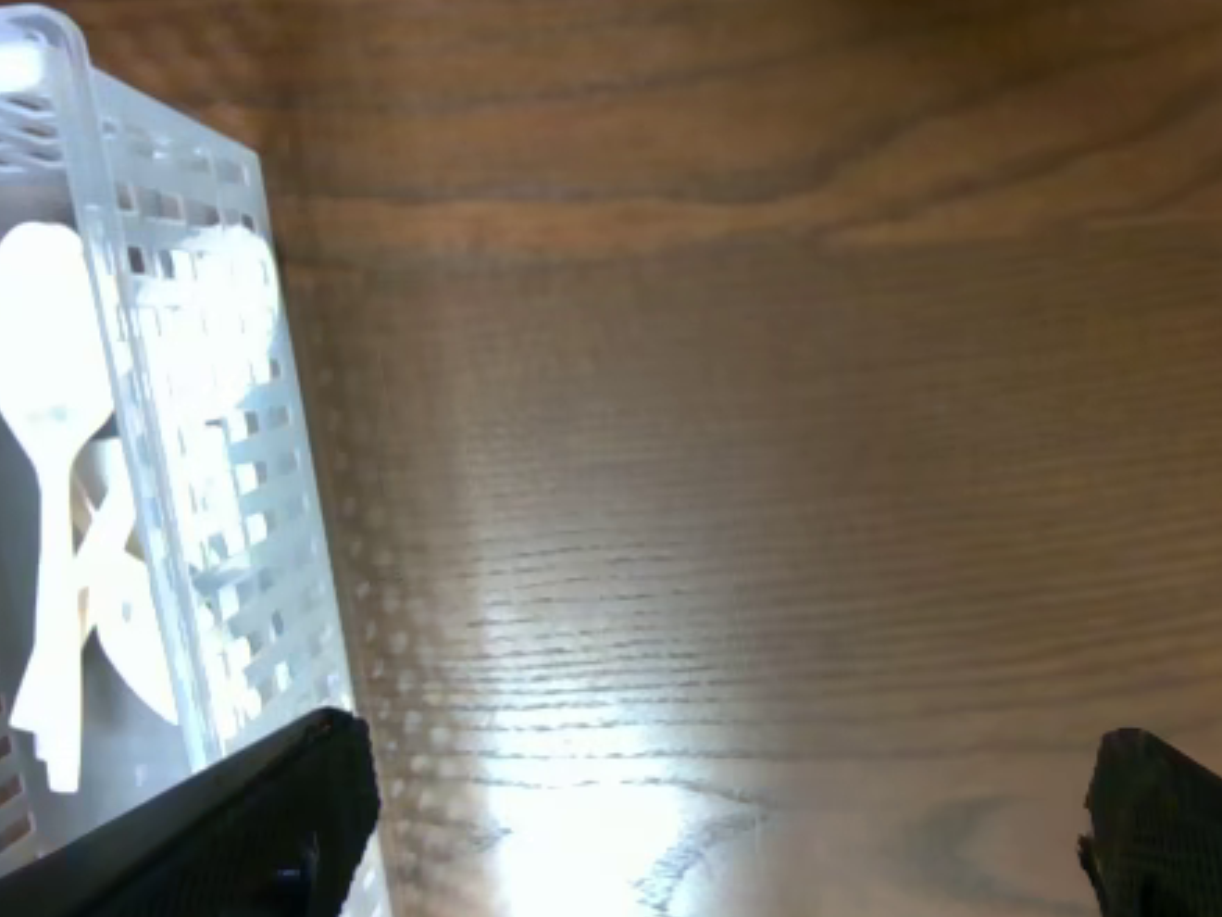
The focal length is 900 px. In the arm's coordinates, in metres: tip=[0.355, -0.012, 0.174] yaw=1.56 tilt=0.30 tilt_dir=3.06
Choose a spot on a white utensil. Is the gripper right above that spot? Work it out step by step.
White utensil: pixel (26, 334)
Going straight down, the gripper lands at: (713, 500)
Gap right in the image ≈ -0.194 m
Gap up in the image ≈ 0.049 m
Image right, in the arm's axes = (cos(yaw), sin(yaw)) = (cos(1.56), sin(1.56)) = (0.011, 1.000)
Image up, in the arm's axes = (-sin(yaw), cos(yaw)) = (-1.000, 0.011)
Move = gap right * image right + gap up * image up = -0.194 * (0.011, 1.000) + 0.049 * (-1.000, 0.011) = (-0.051, -0.193) m
New position = tip + move = (0.355, -0.012) + (-0.051, -0.193) = (0.304, -0.205) m
Distance to move = sqrt((-0.051)^2 + (-0.193)^2) = 0.200 m
Lined up (within 0.02 m)? 0.200 >= 0.02, so no
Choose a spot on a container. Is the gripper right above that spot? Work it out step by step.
Container: pixel (1, 140)
Going straight down, the gripper lands at: (713, 500)
Gap right in the image ≈ -0.179 m
Gap up in the image ≈ 0.096 m
Image right, in the arm's axes = (cos(yaw), sin(yaw)) = (cos(1.56), sin(1.56)) = (0.011, 1.000)
Image up, in the arm's axes = (-sin(yaw), cos(yaw)) = (-1.000, 0.011)
Move = gap right * image right + gap up * image up = -0.179 * (0.011, 1.000) + 0.096 * (-1.000, 0.011) = (-0.098, -0.178) m
New position = tip + move = (0.355, -0.012) + (-0.098, -0.178) = (0.257, -0.190) m
Distance to move = sqrt((-0.098)^2 + (-0.178)^2) = 0.203 m
Lined up (within 0.02 m)? 0.203 >= 0.02, so no
